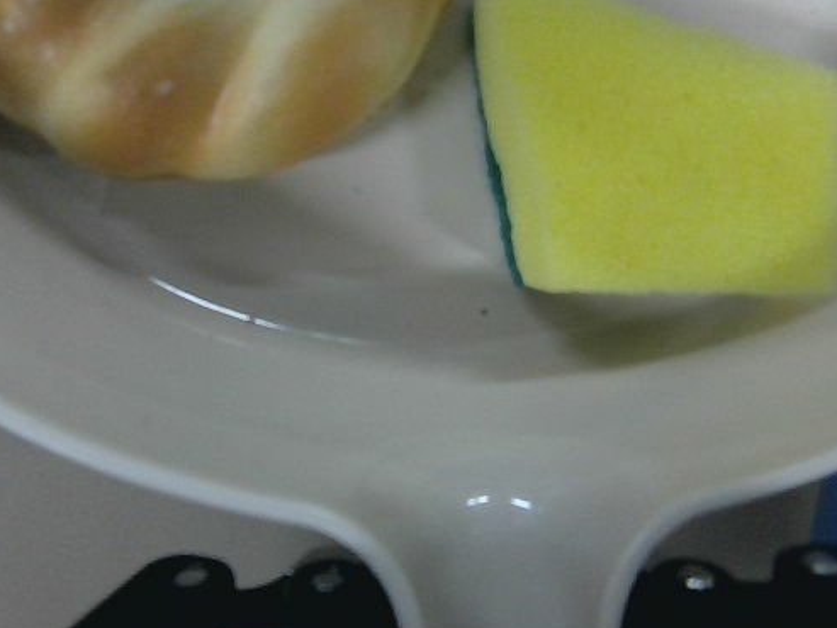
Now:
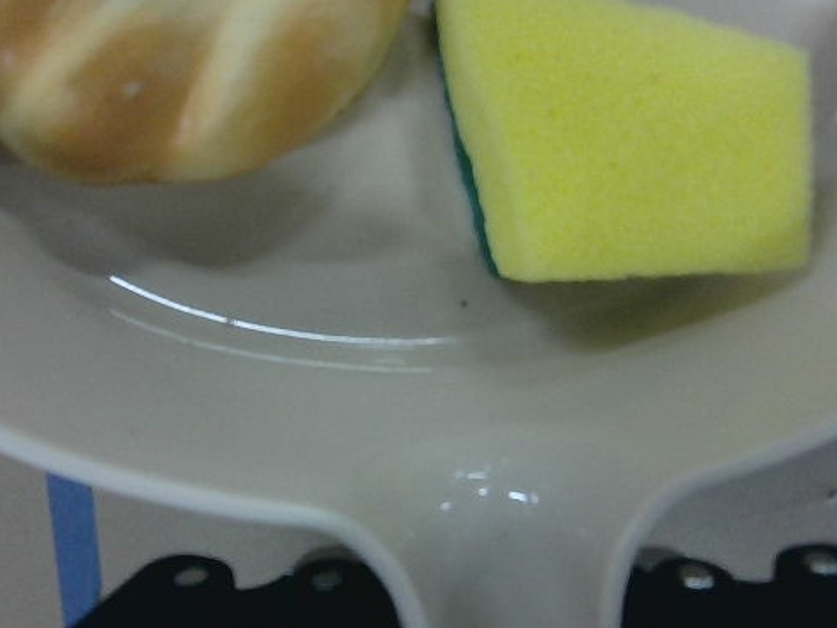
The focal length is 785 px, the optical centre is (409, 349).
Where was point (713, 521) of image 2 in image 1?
out of view
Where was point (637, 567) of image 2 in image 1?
on the gripper
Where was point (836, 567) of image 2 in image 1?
on the gripper
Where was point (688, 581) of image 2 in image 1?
on the gripper
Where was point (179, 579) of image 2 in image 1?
on the gripper
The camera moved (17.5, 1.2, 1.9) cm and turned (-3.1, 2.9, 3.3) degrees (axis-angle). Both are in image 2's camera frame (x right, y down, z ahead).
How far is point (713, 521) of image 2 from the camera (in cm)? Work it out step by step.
In image 1: out of view, so can't triangulate
Depth by eye ≈ 18.8 cm
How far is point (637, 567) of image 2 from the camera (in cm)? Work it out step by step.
In image 1: it moves with the camera, so can't triangulate
Depth by eye ≈ 11.2 cm
